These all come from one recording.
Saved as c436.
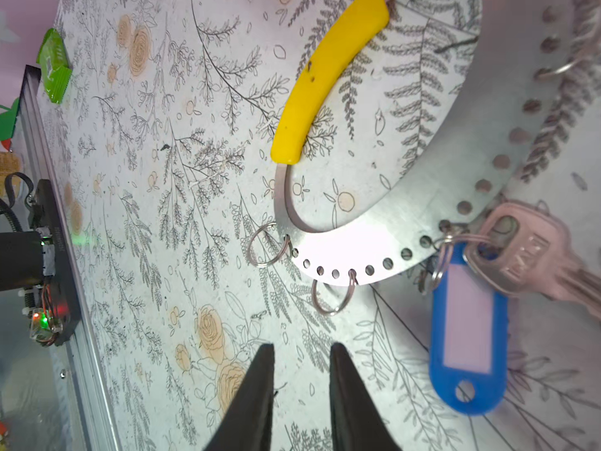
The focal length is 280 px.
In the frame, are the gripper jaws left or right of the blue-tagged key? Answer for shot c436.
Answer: Left.
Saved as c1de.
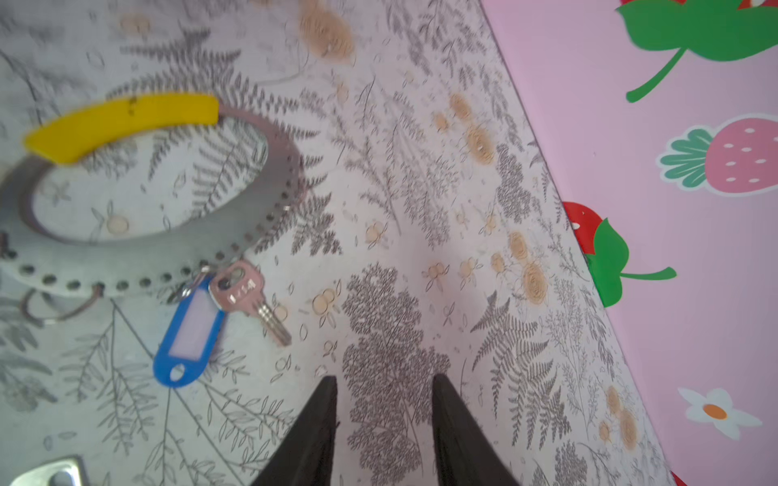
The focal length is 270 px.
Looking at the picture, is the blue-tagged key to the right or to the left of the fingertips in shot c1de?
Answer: Left.
